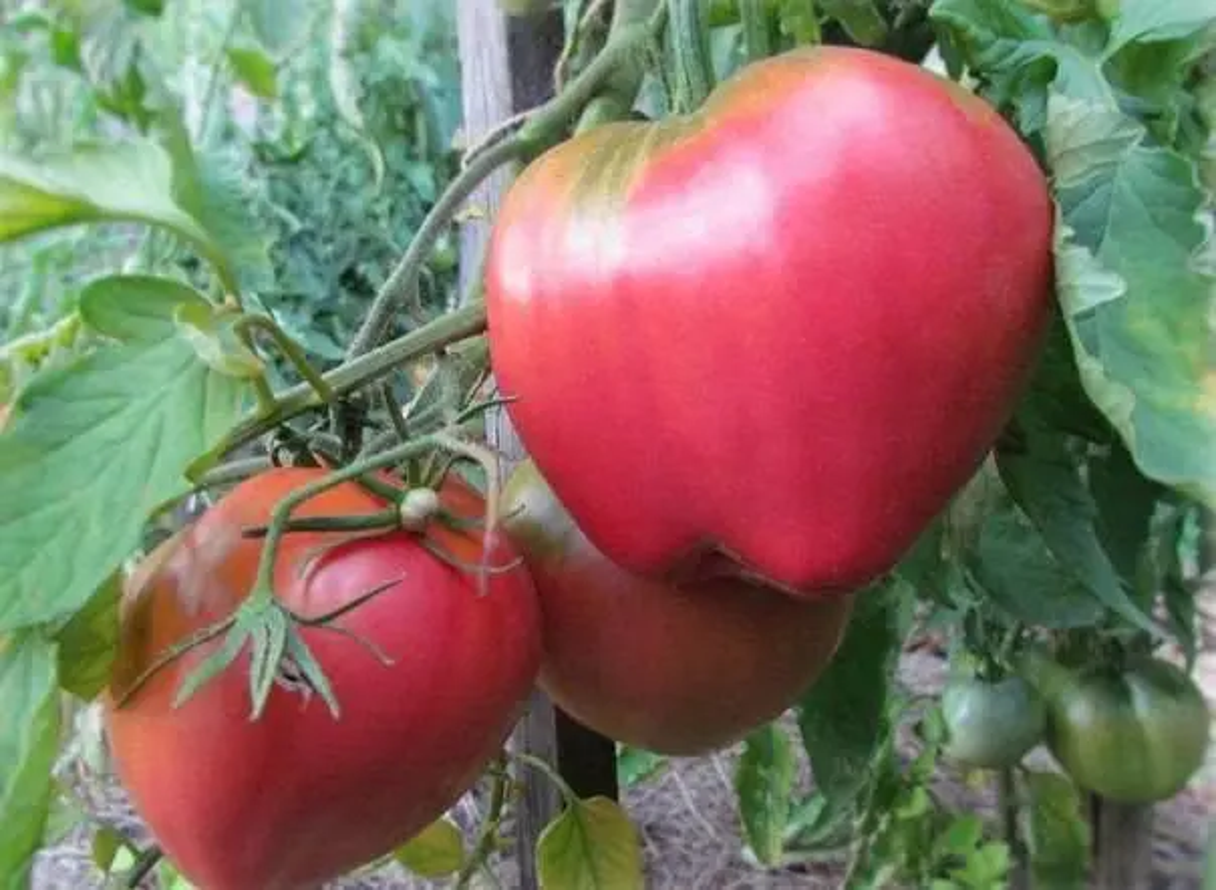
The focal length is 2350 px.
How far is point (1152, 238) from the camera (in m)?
0.39
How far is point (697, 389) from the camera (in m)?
0.38
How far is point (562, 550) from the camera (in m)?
0.45
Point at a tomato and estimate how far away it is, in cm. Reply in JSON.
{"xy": [772, 317], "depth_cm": 37.0}
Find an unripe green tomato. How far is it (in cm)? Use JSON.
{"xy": [1130, 729], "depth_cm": 91.7}
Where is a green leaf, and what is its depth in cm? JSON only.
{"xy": [854, 693], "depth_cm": 55.1}
